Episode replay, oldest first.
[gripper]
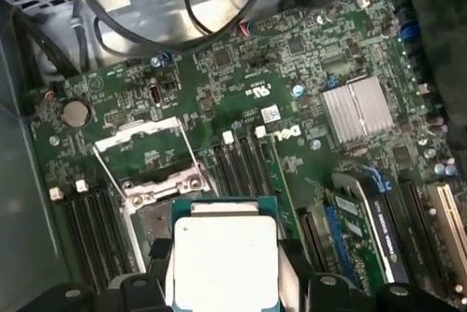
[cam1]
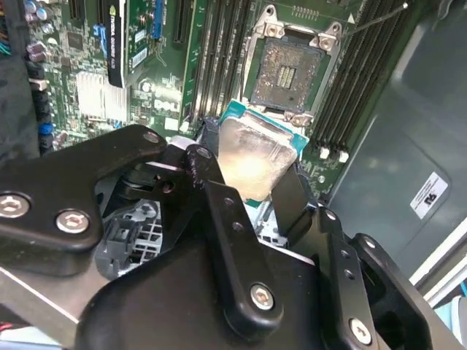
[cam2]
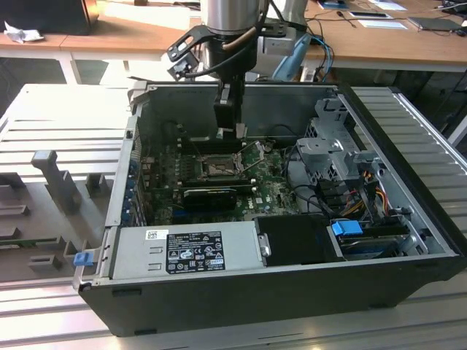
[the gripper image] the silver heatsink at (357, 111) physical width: 0.044 m.
